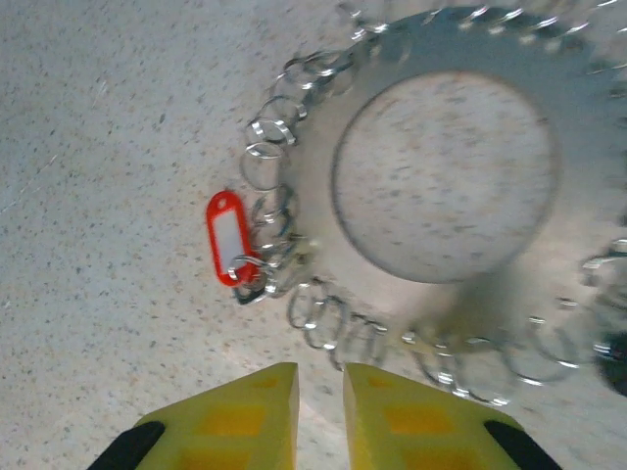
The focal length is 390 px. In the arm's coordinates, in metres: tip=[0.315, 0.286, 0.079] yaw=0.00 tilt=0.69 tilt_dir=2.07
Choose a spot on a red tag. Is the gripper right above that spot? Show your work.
Red tag: pixel (226, 237)
Where the gripper would land: (382, 343)
Offset right in the picture: about -0.074 m
Offset up in the picture: about 0.048 m
Picture right, in the arm's axes = (cos(yaw), sin(yaw)) = (cos(0.00), sin(0.00)) = (1.000, 0.000)
Picture up, in the arm's axes = (-sin(yaw), cos(yaw)) = (0.000, 1.000)
Move = offset right * picture right + offset up * picture up = -0.074 * (1.000, 0.000) + 0.048 * (0.000, 1.000) = (-0.074, 0.048) m
Goal = tip + move = (0.315, 0.286) + (-0.074, 0.048) = (0.241, 0.334) m
Distance to move = sqrt((-0.074)^2 + 0.048^2) = 0.088 m
Lined up (within 0.02 m)? 0.088 >= 0.02, so no
